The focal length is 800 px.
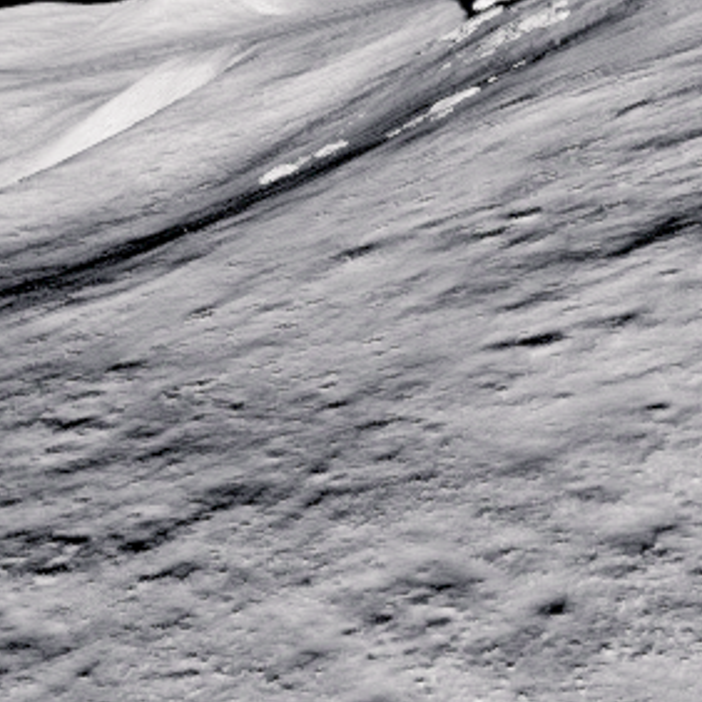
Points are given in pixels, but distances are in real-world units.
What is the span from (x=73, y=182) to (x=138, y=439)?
51.6 metres

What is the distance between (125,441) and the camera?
15342mm

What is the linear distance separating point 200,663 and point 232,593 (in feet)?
4.16

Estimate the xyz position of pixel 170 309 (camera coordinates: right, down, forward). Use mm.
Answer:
(-5127, -1055, 22155)

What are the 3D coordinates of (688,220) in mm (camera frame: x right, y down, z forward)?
(6287, -2326, 16624)

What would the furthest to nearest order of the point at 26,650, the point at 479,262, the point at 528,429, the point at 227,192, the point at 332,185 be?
1. the point at 227,192
2. the point at 332,185
3. the point at 479,262
4. the point at 528,429
5. the point at 26,650

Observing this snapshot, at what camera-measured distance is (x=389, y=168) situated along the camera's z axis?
2713 cm

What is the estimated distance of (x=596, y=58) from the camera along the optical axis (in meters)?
29.7

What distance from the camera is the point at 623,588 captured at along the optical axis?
29.2ft

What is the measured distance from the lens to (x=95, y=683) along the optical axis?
365 inches

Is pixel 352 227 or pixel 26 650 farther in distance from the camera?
pixel 352 227

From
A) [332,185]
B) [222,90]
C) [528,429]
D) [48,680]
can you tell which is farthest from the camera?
[222,90]

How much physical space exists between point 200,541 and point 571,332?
7.21 metres

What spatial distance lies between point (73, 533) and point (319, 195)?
17.6 meters

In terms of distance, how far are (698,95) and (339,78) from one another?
136 ft

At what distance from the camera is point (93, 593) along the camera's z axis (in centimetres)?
1101

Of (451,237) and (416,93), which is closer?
(451,237)

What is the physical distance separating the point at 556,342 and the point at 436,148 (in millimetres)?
14213

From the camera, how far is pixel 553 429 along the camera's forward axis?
11.9 metres

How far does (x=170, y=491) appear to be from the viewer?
43.2 ft

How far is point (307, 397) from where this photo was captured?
15.0m

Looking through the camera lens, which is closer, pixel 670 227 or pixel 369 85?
pixel 670 227

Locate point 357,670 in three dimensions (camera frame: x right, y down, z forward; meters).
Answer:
(0.05, 3.64, 8.66)
